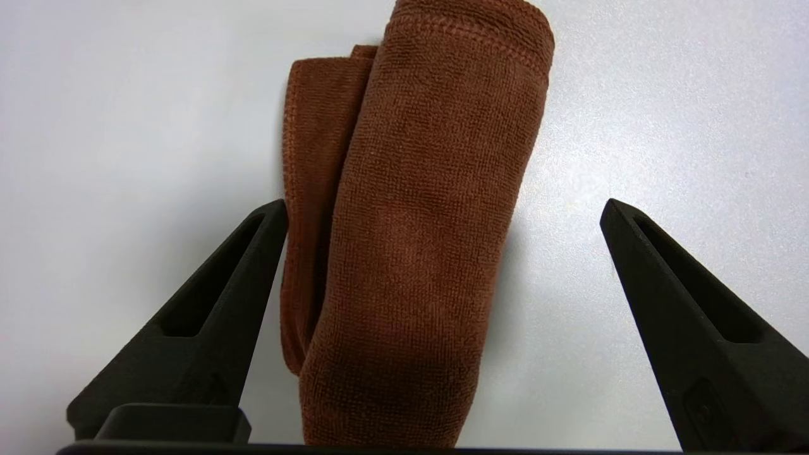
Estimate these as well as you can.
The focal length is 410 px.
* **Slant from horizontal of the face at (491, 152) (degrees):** 31
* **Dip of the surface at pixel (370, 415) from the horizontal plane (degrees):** 4
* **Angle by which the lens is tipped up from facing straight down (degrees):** 4
